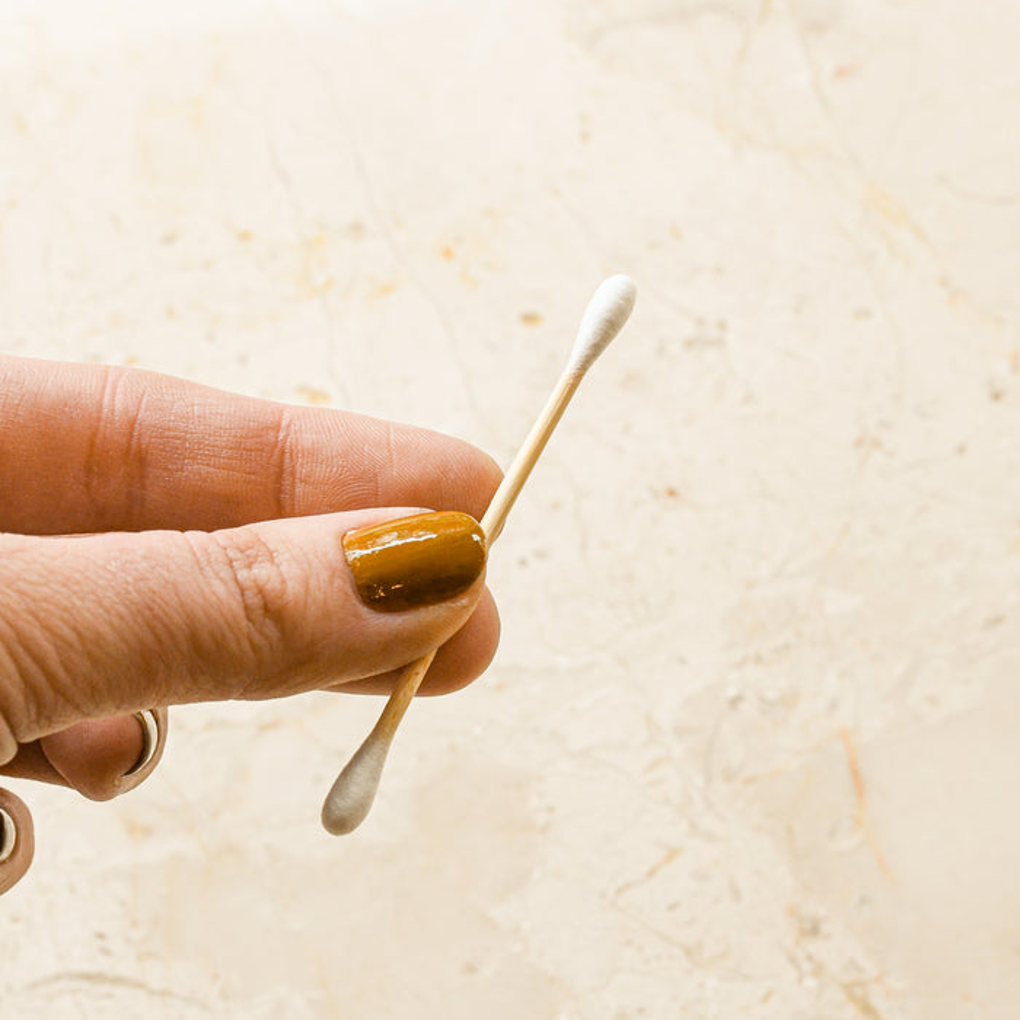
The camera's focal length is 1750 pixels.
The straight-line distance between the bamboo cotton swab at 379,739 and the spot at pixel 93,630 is 3.4 cm.
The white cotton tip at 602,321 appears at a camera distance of 20.3 cm.
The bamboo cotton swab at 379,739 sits 19.2 cm from the camera.
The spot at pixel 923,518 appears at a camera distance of 25.3 cm.
